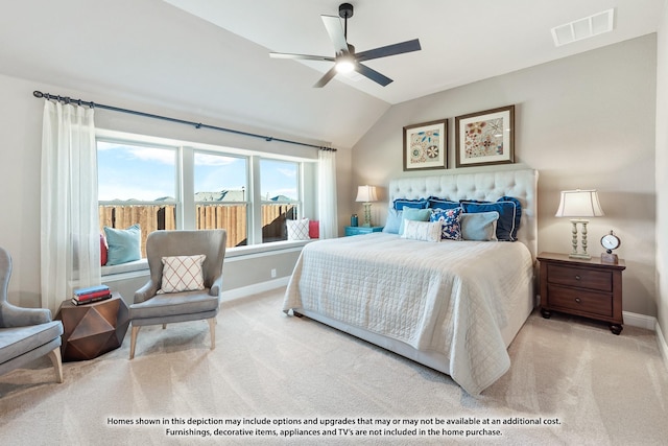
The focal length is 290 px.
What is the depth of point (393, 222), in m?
4.016
